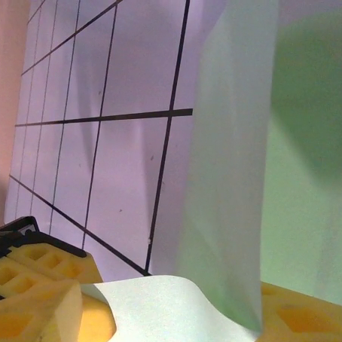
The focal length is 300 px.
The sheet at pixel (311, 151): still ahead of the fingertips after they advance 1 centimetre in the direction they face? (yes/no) yes
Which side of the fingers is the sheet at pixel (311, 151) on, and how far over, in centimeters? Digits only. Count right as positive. 5.8
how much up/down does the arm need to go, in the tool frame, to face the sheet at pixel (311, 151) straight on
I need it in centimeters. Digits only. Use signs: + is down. -3.5
